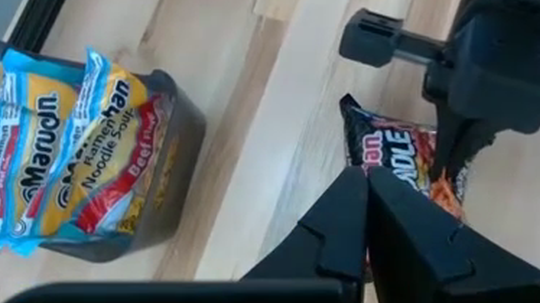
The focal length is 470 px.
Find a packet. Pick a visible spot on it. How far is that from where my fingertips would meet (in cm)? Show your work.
Where the fingertips would meet: at (362, 188), depth ~ 11.0 cm
Packet: at (88, 205), depth ~ 32.3 cm
Ahead = object depth - fingertip depth = 32.3 - 11.0 = 21.3 cm
Right of the fingertips ~ -17.0 cm
Down from the fingertips ~ 5.0 cm
Distance = sqrt(ahead**2 + right**2 + down**2) = sqrt(21.3**2 + (-17.0)**2 + 5.0**2) = 27.7 cm
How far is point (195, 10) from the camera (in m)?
0.441
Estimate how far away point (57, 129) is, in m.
0.329
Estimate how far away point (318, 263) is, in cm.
6.3
